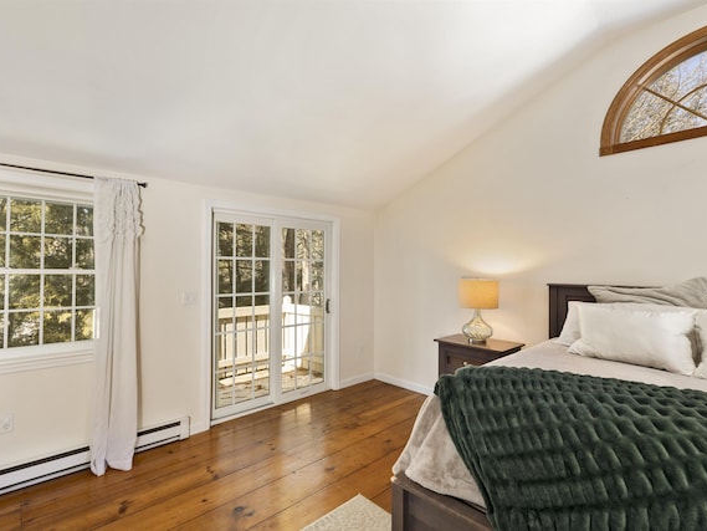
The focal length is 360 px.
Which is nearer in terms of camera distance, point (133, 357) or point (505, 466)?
point (505, 466)

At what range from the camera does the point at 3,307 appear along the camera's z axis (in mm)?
2254

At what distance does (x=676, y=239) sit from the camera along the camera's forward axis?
2.55 m

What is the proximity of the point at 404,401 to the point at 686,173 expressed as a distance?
115 inches

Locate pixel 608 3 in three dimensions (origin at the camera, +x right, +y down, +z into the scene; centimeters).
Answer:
(168, -174, 245)

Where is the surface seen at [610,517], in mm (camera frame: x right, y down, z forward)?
(688, 676, 990)

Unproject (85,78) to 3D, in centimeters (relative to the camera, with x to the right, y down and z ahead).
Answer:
(-142, -98, 187)

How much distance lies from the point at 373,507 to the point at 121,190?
8.69ft

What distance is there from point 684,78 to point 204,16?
327 centimetres

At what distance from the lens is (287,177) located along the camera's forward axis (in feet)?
10.7

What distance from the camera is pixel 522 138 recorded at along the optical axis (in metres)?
3.32

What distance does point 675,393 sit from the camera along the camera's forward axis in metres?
1.30

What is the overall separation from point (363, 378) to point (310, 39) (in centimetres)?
350

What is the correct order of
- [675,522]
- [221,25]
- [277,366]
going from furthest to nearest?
[277,366], [221,25], [675,522]

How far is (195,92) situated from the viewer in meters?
2.16

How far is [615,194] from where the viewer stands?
282 centimetres

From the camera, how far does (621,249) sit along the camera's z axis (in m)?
2.77

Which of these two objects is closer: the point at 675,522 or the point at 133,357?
the point at 675,522

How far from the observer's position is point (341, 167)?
3.35m

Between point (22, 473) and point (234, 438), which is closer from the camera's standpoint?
point (22, 473)

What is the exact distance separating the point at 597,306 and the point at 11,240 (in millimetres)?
3790

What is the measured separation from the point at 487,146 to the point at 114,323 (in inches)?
138

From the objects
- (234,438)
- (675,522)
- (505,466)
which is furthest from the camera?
(234,438)
